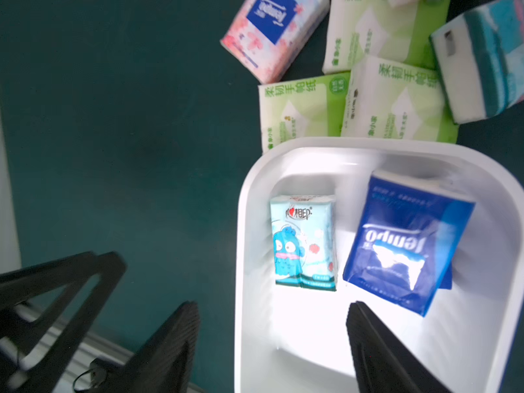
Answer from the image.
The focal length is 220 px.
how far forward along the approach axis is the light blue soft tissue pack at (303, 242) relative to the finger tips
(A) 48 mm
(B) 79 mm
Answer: B
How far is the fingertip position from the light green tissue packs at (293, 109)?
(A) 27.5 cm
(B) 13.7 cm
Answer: B
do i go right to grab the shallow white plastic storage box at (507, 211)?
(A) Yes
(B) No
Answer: A
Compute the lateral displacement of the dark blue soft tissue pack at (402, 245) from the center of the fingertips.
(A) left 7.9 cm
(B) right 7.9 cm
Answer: B
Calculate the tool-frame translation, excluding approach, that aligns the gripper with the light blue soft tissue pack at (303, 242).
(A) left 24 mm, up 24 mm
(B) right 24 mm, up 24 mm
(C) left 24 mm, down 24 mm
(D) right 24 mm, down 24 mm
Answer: D
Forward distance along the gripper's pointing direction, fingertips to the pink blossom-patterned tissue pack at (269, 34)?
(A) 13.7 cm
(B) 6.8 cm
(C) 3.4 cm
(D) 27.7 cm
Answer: A
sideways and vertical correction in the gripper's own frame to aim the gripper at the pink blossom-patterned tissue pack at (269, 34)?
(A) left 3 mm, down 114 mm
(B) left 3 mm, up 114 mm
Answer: B
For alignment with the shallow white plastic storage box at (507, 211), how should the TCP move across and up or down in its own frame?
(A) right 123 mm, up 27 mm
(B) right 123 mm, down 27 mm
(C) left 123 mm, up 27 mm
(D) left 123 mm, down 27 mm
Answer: A
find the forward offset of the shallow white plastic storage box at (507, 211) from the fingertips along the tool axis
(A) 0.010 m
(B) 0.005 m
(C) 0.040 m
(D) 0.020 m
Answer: C
